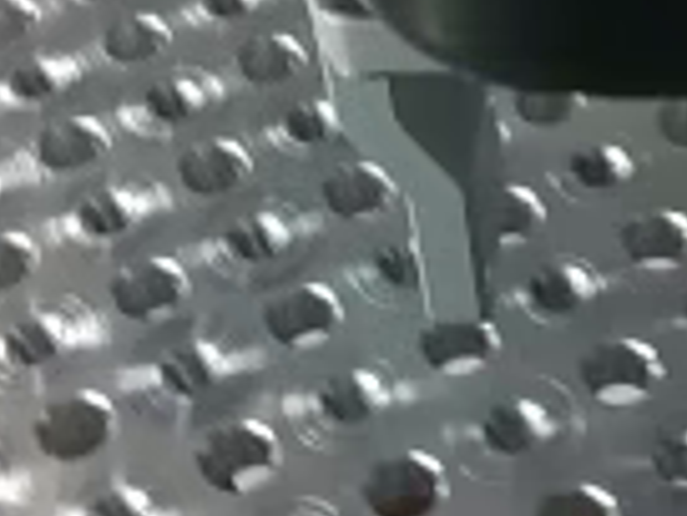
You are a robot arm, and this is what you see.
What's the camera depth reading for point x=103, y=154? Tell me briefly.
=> Somewhere near 215 millimetres.
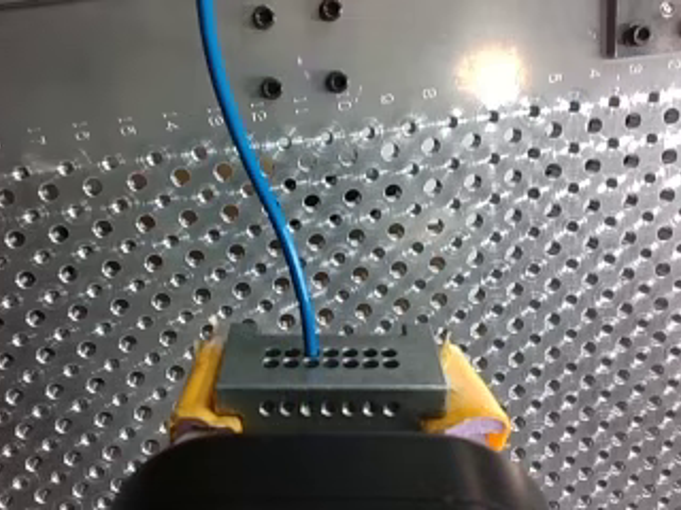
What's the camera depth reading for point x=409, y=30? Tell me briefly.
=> Somewhere near 295 millimetres.
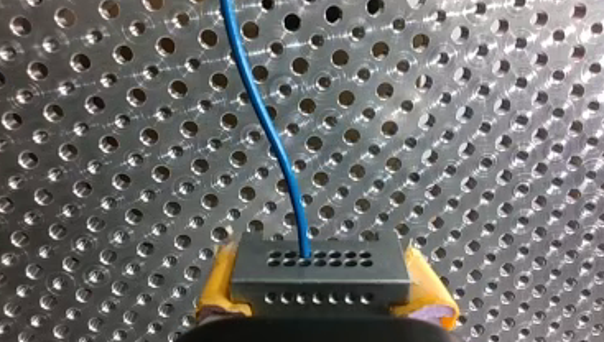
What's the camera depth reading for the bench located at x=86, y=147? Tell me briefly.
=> Somewhere near 249 millimetres.
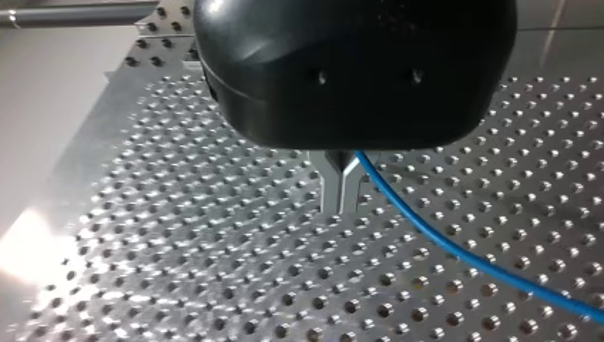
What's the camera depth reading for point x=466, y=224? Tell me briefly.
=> Somewhere near 291 millimetres.
